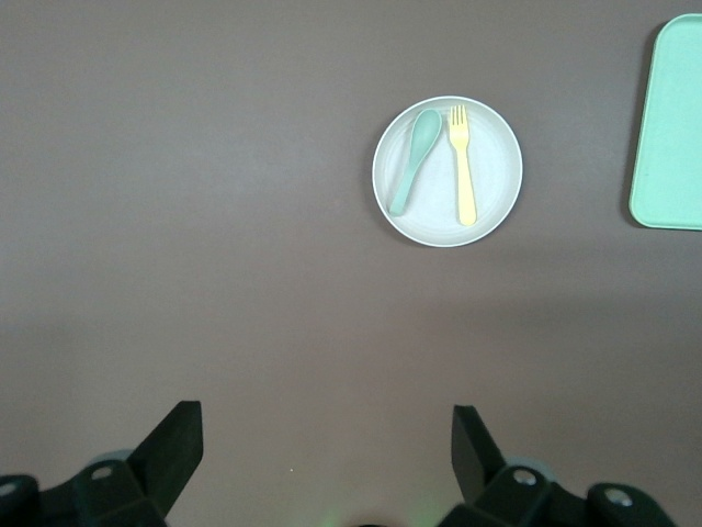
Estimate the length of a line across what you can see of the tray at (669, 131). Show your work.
Physical span ≈ 25.9 cm
Edge pixels: (665, 24), (665, 228)
Span in the image = 228 - 24 = 204 px
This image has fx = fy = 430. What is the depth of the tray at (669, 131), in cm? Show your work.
Depth = focal length · physical span / span in the image = 430 · 25.9 / 204 = 54.6 cm
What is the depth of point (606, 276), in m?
0.596
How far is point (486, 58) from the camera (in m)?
0.565
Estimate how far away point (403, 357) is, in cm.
63.7
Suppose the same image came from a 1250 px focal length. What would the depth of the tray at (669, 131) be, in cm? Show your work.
Depth = focal length · physical span / span in the image = 1250 · 25.9 / 204 = 158.7 cm
